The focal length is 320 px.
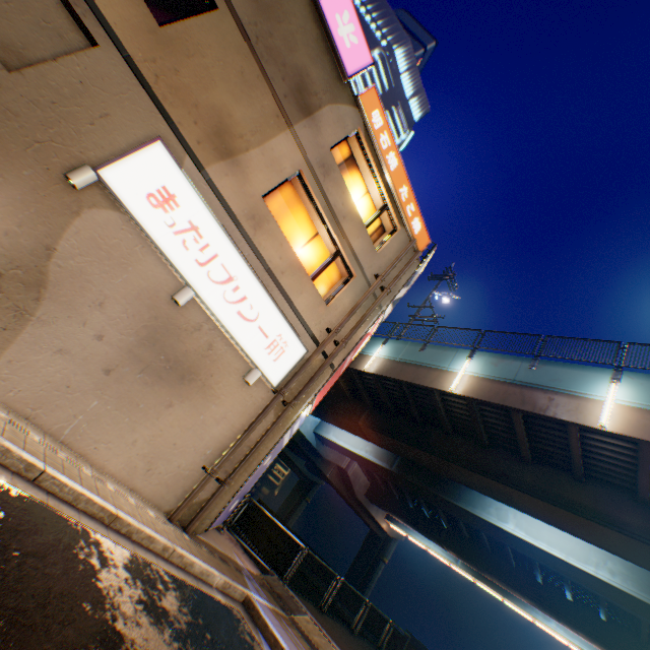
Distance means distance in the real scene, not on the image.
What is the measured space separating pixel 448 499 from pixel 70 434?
19544 millimetres

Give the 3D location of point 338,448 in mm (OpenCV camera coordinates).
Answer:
(1155, 10394, 27375)

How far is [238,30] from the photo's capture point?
7758mm

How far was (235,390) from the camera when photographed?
27.6 ft

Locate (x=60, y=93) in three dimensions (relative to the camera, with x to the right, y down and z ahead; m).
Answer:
(-4.71, -4.11, 5.78)

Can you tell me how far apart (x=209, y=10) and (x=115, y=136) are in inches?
162

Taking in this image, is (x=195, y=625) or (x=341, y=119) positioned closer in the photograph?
(x=195, y=625)

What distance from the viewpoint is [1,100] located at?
5316 millimetres

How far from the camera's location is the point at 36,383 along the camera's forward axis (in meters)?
5.86

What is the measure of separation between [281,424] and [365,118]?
9.97 metres

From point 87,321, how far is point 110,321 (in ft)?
1.19

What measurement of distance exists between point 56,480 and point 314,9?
12431 millimetres

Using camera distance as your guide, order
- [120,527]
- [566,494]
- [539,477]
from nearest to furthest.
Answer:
[120,527] < [566,494] < [539,477]

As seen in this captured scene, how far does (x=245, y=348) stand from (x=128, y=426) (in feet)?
9.74

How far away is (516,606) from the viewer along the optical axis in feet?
88.1

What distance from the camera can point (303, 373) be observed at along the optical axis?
937 centimetres

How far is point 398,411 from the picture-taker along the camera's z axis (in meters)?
18.8

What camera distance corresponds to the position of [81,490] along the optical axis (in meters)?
5.09

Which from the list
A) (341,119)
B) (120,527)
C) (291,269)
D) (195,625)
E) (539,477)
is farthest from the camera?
(539,477)

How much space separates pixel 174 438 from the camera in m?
7.51

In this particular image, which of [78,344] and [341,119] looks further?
[341,119]

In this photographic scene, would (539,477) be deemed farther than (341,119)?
Yes

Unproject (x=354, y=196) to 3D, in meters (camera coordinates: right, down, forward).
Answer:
(1.06, -4.53, 11.47)
